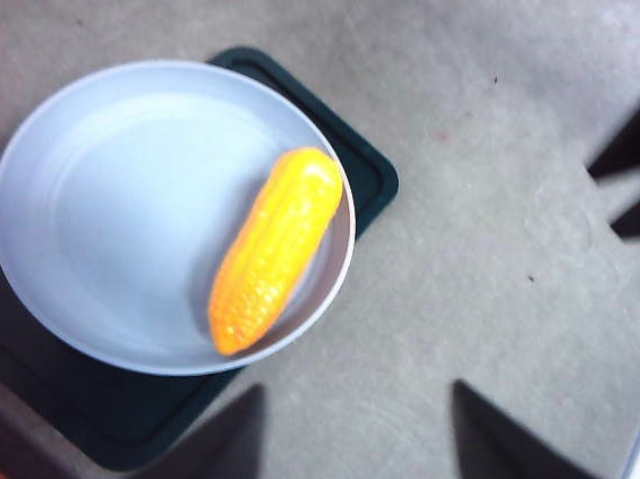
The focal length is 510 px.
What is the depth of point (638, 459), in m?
0.372
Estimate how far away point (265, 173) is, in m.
0.355
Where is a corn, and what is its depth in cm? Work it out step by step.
Pixel: (274, 250)
Edges: (217, 351), (324, 153)
Apparent size = √((324 − 217)² + (351 − 153)²) = 225 px
True size ≈ 13.2 cm
Distance = focal length × true size / apparent size = 510 × 13.2 / 225 = 29.9 cm
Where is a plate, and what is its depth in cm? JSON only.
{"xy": [101, 191], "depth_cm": 31.7}
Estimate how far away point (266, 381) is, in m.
0.313
